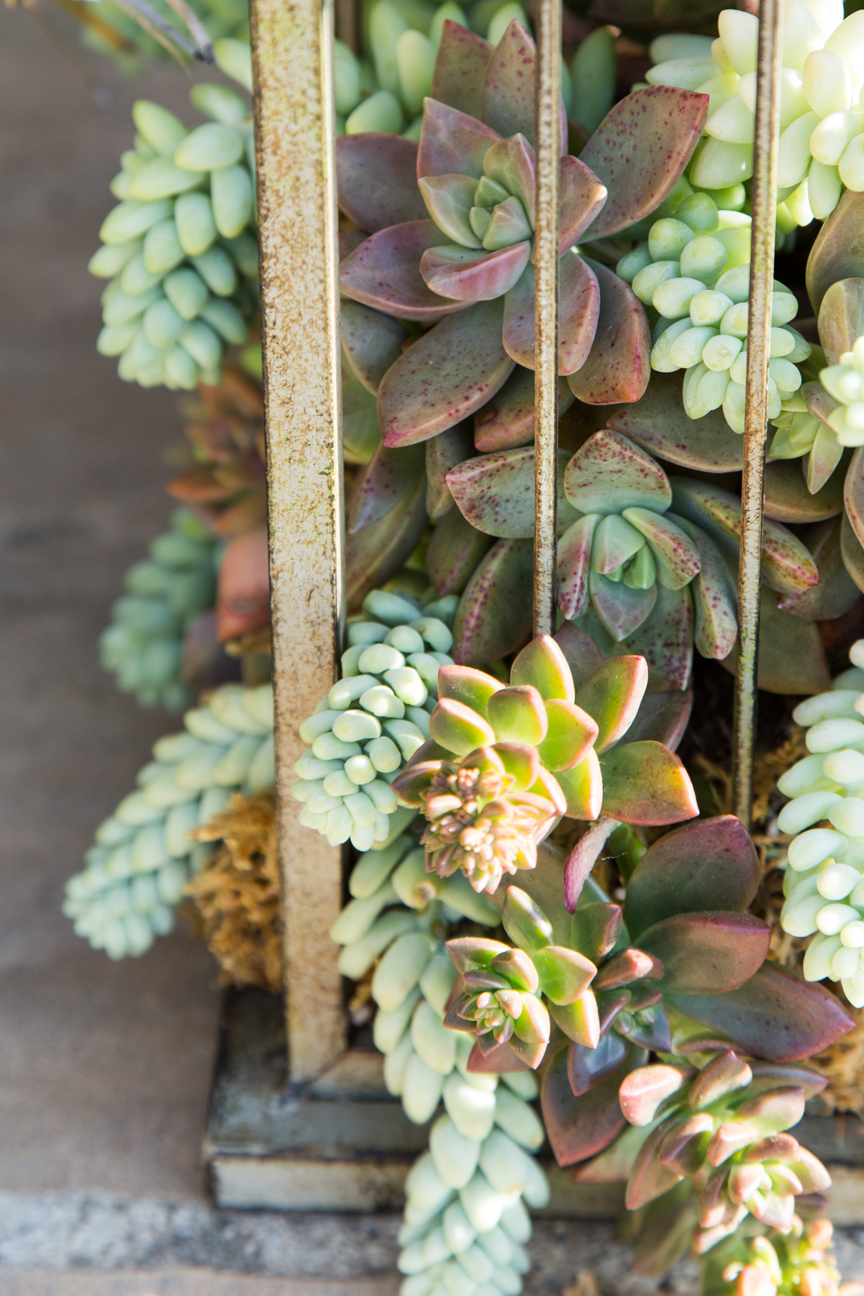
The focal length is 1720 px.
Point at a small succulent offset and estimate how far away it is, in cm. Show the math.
Position in the image: (533, 762)
Opposite edges: (404, 801), (665, 746)
Span in the image = sqrt((665 - 404)**2 + (801 - 746)**2) = 267 px
Real span ~ 7.1 cm
Distance from the camera = focal length * real span / span in the image = 1720 * 7.1 / 267 = 45.7 cm
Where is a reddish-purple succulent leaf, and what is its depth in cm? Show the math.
Position in the image: (770, 1015)
Opposite edges: (668, 1003), (853, 1022)
Span in the image = sqrt((853 - 668)**2 + (1022 - 1003)**2) = 186 px
Real span ~ 5.3 cm
Distance from the camera = focal length * real span / span in the image = 1720 * 5.3 / 186 = 49.0 cm
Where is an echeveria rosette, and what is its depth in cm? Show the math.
Position in the image: (490, 236)
Opposite edges: (409, 442), (533, 45)
Span in the image = sqrt((533 - 409)**2 + (442 - 45)**2) = 416 px
Real span ~ 11.8 cm
Distance from the camera = focal length * real span / span in the image = 1720 * 11.8 / 416 = 48.8 cm
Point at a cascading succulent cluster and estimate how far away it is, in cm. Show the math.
Position in the image: (181, 243)
Opposite edges: (163, 381), (204, 83)
Span in the image = sqrt((204 - 163)**2 + (381 - 83)**2) = 301 px
Real span ~ 9.7 cm
Distance from the camera = focal length * real span / span in the image = 1720 * 9.7 / 301 = 55.4 cm
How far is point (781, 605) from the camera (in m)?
0.509
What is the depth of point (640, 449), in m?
0.486
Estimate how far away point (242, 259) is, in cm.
57.2
